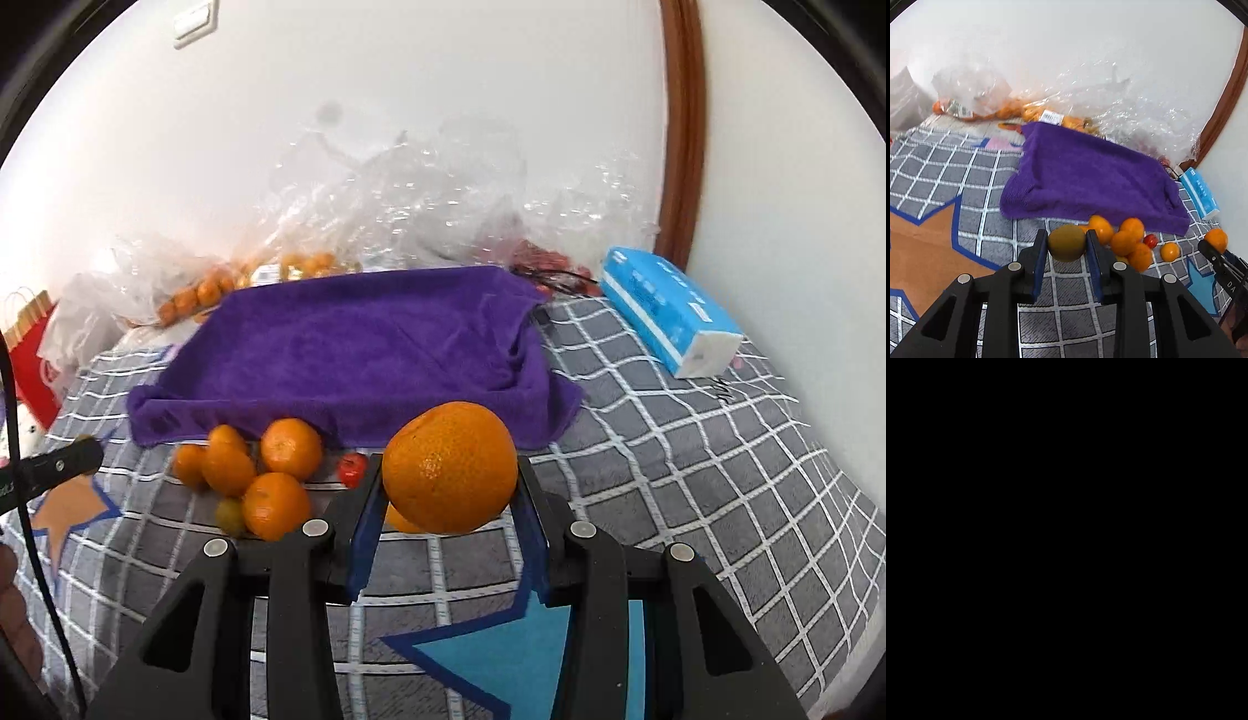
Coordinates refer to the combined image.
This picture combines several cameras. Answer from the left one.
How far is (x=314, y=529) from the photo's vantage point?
71mm

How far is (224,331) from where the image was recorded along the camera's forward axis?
0.317 meters

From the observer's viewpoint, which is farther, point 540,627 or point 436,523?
point 540,627

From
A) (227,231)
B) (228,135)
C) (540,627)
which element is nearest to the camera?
(540,627)

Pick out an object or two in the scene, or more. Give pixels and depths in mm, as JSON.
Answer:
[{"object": "purple towel", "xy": [360, 344], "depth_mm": 309}, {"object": "large orange", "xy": [451, 465], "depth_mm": 88}, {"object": "blue tissue pack", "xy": [667, 310], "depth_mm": 253}]

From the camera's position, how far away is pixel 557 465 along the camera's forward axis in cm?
20.0

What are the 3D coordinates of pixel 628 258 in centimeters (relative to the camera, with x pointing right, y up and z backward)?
(18.7, 12.4, -30.5)

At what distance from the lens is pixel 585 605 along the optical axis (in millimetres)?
50

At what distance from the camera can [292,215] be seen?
0.392m

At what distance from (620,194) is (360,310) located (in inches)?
14.62

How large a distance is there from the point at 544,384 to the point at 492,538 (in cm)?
10.1

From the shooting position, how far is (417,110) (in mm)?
375

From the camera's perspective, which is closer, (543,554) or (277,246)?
(543,554)

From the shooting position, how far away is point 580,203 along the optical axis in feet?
1.338

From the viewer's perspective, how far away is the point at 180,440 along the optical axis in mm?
217

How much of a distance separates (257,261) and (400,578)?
1.482 ft

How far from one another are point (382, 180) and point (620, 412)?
14.86 inches

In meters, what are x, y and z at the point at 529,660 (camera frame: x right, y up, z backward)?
(0.036, -0.128, -0.113)
